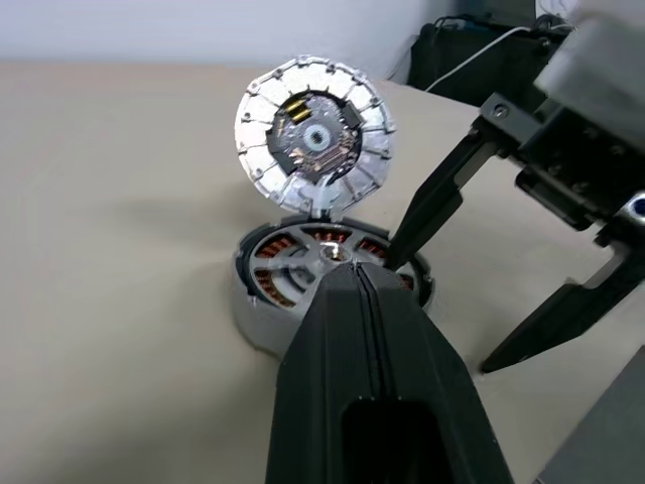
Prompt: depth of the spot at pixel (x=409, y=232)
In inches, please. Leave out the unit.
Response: 7.4

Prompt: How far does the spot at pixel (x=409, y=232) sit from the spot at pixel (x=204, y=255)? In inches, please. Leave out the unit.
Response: 4.4

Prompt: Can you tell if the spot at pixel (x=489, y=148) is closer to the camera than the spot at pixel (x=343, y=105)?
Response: yes

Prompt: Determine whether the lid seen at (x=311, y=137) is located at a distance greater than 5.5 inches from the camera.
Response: yes

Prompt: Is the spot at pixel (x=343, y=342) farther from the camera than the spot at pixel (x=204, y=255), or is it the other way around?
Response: spot at pixel (x=204, y=255)

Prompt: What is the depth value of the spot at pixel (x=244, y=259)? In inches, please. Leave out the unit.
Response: 7.3

